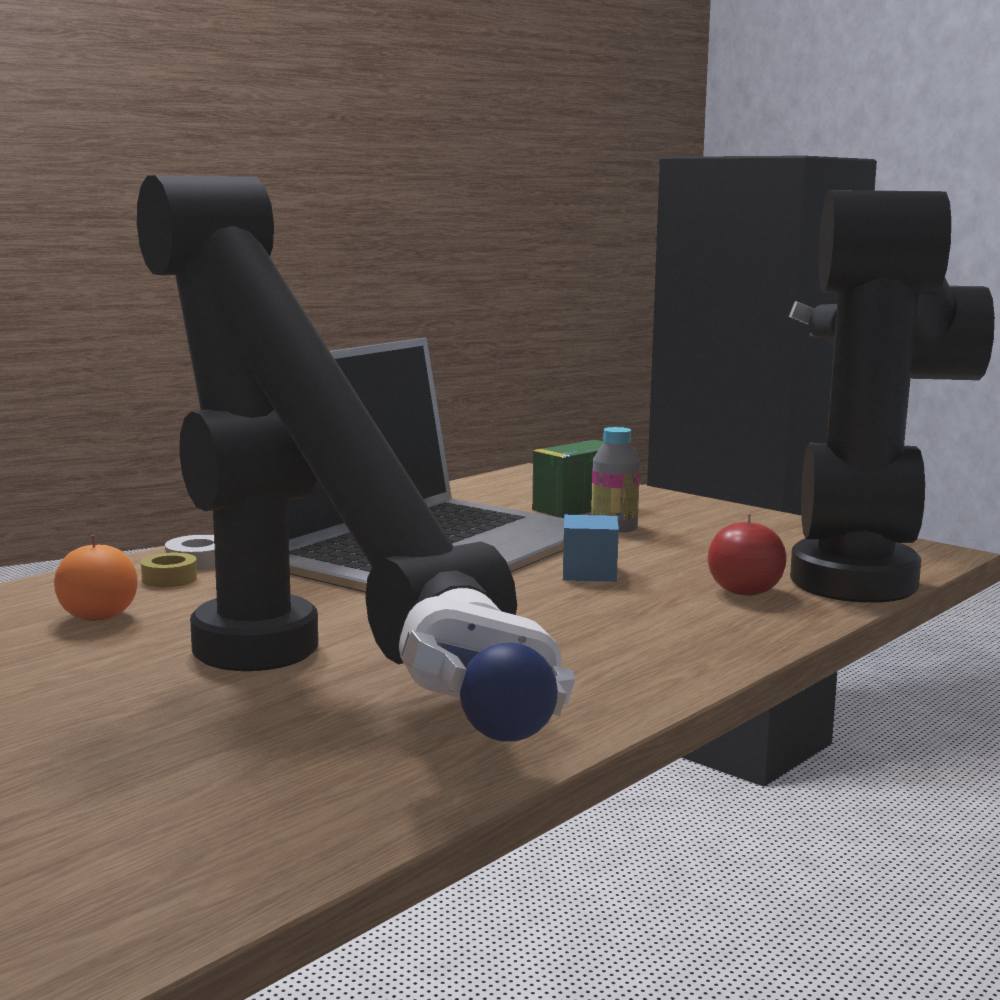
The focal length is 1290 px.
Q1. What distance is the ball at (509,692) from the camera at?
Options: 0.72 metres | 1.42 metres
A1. 0.72 metres

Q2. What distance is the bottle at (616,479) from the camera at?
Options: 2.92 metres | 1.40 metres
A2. 1.40 metres

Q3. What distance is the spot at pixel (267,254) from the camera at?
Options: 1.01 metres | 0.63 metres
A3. 1.01 metres

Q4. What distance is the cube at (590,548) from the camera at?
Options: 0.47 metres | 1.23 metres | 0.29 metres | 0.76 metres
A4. 1.23 metres

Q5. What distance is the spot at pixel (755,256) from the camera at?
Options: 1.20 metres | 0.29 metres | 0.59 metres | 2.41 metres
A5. 2.41 metres

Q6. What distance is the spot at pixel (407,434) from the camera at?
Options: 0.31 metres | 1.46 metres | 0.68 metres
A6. 1.46 metres

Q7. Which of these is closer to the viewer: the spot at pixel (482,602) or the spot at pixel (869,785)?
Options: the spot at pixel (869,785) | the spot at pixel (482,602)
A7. the spot at pixel (482,602)

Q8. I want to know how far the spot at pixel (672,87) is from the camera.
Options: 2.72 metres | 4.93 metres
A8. 4.93 metres

